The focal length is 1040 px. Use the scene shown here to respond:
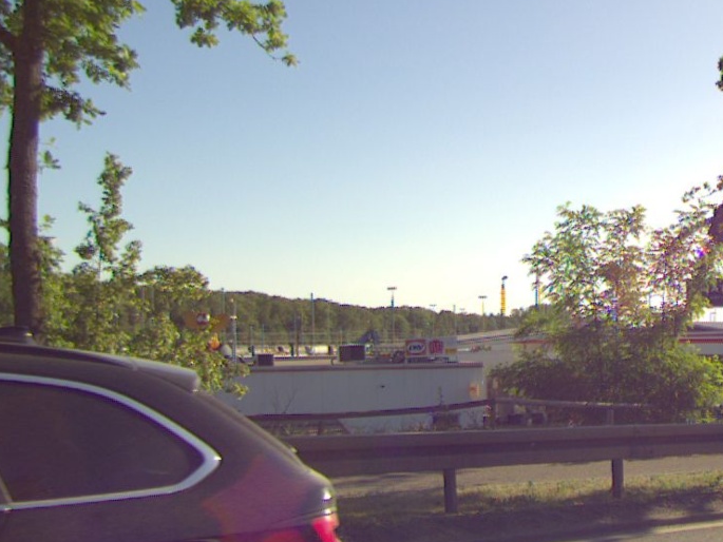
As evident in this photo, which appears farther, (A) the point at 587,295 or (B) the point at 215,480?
(A) the point at 587,295

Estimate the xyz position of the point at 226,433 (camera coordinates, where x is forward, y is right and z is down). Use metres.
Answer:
(3.43, -0.43, 0.51)

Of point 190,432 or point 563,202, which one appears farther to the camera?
point 563,202

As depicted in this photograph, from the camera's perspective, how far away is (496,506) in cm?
364

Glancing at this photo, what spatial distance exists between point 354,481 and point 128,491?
821 millimetres

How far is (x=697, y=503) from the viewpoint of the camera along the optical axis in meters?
9.39

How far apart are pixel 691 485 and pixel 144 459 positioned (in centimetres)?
767

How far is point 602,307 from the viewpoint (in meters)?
16.3

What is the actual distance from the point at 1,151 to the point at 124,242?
5.25 m

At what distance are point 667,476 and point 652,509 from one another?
7.22ft

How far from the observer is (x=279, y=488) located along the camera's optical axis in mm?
3262

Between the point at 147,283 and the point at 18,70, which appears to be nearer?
the point at 18,70

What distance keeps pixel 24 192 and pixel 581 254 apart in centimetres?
992

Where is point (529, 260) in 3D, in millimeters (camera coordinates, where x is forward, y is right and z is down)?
(16662, 2742, -164)

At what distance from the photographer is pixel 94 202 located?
497 inches

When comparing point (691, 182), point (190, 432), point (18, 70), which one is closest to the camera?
point (190, 432)

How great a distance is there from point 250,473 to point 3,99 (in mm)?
5447

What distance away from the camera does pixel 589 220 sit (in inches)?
623

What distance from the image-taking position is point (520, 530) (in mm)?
3650

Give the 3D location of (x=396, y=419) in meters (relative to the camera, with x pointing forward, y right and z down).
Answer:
(3.51, 0.12, 0.48)

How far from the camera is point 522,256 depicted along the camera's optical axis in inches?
664

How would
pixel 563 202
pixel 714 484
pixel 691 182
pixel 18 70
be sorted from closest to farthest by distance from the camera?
1. pixel 18 70
2. pixel 714 484
3. pixel 691 182
4. pixel 563 202

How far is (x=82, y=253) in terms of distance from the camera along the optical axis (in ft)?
40.7
